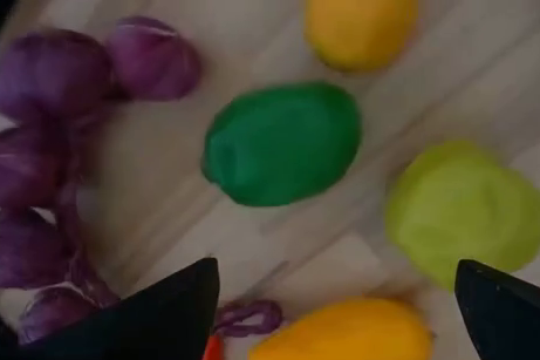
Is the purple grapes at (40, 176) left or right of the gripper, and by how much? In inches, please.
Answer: Left: 6.4 inches
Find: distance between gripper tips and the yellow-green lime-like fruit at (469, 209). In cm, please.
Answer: ~8.2 centimeters
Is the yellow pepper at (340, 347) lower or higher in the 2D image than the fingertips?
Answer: Lower
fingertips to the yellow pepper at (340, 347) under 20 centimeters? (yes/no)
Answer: Yes
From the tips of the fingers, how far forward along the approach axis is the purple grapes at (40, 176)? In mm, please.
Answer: ~110 millimeters
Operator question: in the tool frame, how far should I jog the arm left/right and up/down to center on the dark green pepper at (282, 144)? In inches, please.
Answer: Left: 0.9 inches, then up: 1.0 inches
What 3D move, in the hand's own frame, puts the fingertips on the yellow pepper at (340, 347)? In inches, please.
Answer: Right: 0.3 inches, then down: 3.8 inches, then forward: 3.5 inches
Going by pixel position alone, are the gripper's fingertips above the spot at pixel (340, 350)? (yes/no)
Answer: Yes
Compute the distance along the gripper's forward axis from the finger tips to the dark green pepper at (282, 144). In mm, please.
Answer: ~77 millimeters
